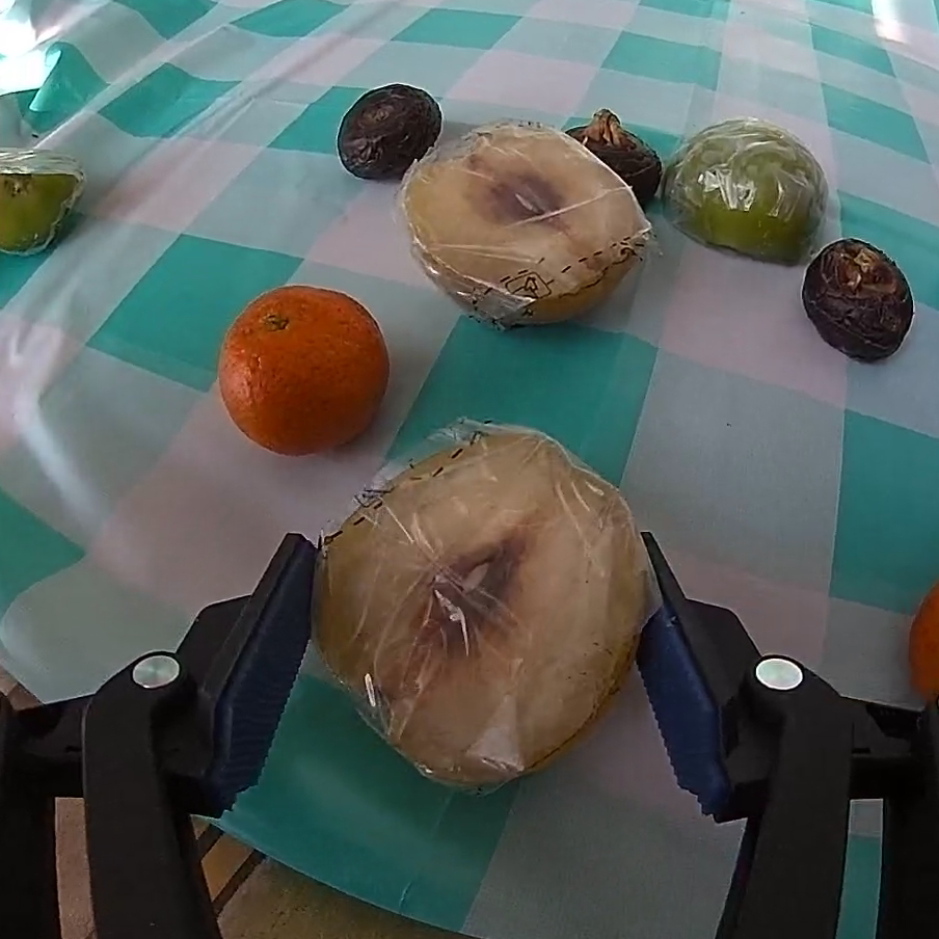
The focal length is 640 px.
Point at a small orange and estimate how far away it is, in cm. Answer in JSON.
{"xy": [300, 364], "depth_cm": 13.5}
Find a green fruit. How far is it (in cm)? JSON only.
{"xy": [745, 186], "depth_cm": 17.4}
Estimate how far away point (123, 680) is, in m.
0.07
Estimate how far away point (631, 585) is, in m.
0.10
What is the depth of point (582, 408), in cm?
15.9
